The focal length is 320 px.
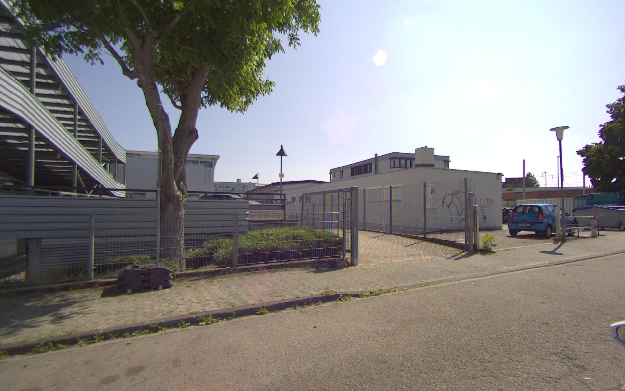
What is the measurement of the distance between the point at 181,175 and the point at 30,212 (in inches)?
167

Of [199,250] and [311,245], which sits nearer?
[311,245]

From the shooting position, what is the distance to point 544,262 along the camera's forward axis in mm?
8558

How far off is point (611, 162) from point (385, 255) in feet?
97.7

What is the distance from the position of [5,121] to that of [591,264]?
775 inches

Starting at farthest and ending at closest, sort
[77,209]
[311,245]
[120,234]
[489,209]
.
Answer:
[489,209] → [120,234] → [77,209] → [311,245]

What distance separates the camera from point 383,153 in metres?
61.5

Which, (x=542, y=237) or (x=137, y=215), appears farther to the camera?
(x=542, y=237)

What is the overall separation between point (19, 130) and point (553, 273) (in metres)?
18.2

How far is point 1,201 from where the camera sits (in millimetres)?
8317

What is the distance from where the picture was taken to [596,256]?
950 centimetres

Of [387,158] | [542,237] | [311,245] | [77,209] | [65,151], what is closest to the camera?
[311,245]

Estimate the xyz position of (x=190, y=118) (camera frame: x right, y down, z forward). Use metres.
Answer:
(-3.25, -2.01, 8.39)

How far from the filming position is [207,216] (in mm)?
10870

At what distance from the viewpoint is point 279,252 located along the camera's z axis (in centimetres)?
769

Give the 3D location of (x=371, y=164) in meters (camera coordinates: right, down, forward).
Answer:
(11.66, -6.53, 65.85)

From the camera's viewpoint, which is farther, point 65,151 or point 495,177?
point 495,177

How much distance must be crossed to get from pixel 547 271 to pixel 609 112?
29.7 meters

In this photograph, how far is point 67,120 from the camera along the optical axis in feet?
64.0

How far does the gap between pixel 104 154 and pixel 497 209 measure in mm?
30182

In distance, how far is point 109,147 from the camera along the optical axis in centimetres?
2454

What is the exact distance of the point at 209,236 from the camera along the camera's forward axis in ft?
36.5

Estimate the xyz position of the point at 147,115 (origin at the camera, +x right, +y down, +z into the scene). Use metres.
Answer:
(-3.69, -1.73, 7.06)
